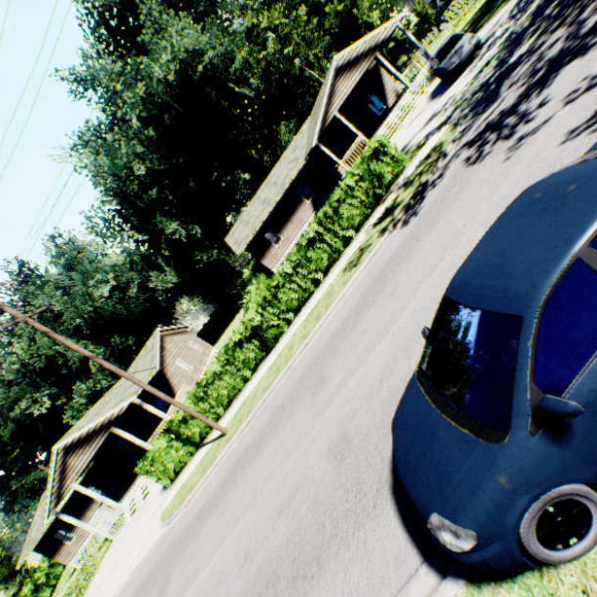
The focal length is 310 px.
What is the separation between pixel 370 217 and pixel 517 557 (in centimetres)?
1360

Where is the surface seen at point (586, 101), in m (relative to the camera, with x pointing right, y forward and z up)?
(5.72, 6.25, 3.91)

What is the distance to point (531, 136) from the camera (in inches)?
284

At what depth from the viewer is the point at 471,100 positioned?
492 inches

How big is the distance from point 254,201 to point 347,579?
105 feet

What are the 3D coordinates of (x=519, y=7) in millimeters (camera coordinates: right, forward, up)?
(10511, 15001, 13837)

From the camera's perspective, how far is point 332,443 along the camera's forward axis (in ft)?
21.5

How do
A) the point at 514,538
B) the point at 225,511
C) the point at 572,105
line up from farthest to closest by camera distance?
the point at 225,511 > the point at 572,105 > the point at 514,538

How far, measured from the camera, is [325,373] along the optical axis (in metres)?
8.90

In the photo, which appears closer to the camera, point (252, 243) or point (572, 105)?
point (572, 105)

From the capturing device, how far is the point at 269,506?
7160 mm

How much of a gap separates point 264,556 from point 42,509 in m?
35.2

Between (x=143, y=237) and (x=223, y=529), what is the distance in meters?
42.0

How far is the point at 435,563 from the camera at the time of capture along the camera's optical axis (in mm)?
3514

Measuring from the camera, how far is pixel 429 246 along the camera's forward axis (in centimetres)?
820

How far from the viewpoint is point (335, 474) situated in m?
5.87

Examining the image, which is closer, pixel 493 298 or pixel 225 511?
pixel 493 298

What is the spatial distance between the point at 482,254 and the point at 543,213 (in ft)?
2.06

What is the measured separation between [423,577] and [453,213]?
759 cm

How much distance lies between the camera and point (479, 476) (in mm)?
2547

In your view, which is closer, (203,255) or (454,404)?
(454,404)

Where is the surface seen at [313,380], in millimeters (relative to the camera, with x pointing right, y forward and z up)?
(450, 9299, -2465)

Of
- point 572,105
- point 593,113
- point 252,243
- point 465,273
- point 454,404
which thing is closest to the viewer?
point 454,404
